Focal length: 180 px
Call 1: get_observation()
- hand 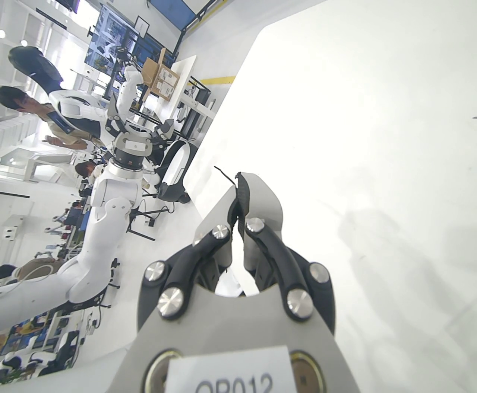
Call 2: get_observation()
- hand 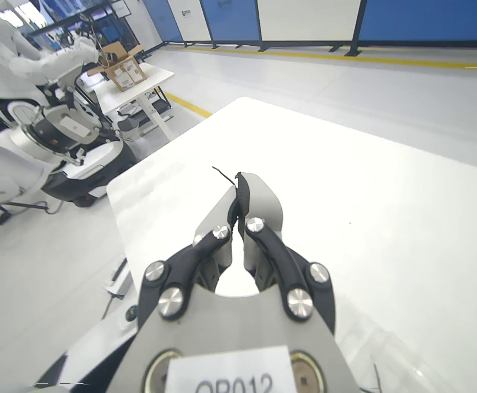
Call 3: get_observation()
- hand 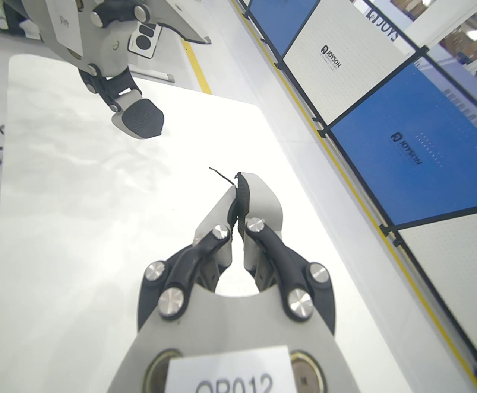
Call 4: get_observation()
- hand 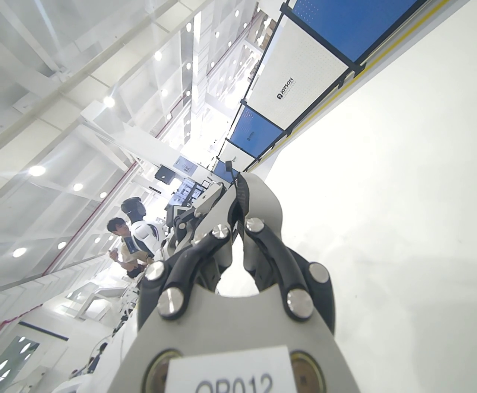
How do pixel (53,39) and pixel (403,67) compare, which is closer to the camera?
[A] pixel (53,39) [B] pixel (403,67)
B
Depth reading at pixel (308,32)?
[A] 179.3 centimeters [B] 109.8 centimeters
A
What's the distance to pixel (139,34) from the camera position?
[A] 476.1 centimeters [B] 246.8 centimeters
A
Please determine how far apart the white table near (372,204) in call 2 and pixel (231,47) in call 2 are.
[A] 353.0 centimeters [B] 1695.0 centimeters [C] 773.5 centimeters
A
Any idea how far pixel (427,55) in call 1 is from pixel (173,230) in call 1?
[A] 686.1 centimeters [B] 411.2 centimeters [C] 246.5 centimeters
C
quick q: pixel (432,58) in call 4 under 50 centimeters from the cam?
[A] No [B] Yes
B
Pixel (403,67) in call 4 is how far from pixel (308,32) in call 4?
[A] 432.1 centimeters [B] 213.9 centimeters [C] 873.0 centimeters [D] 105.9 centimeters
B
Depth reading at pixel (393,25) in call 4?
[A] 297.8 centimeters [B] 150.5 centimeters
B
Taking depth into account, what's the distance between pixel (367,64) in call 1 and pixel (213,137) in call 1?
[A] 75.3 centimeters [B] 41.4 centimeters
B
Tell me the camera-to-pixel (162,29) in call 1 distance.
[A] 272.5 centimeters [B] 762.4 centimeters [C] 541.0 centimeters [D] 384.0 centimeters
D
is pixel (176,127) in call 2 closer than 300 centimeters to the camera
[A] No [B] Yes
B
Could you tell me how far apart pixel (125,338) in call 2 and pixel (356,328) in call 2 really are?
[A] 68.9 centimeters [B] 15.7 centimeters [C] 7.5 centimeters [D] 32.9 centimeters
A
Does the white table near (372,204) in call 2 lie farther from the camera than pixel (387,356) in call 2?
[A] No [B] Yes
B
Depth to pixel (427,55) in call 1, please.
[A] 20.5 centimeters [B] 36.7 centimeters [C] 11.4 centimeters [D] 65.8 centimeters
A
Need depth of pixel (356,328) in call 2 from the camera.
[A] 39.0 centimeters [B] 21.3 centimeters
B
